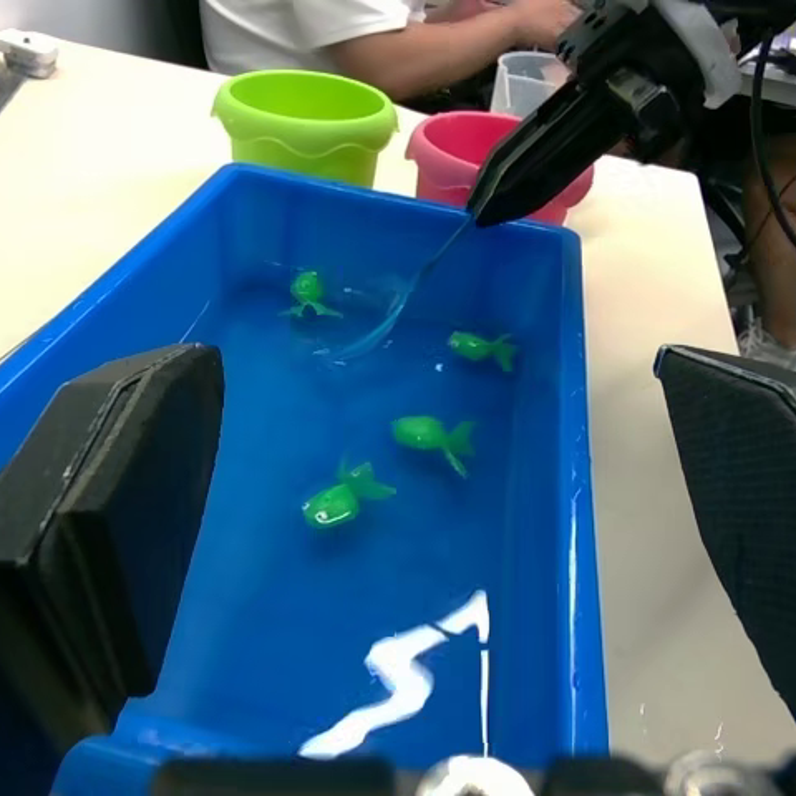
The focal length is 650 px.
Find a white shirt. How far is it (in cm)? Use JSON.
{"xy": [251, 33], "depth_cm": 84.9}
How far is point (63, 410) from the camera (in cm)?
6.8
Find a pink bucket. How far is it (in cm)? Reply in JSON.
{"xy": [453, 133], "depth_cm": 42.3}
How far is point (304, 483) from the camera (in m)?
0.266
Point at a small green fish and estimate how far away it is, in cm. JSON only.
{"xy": [471, 347], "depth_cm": 34.4}
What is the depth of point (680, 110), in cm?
25.9
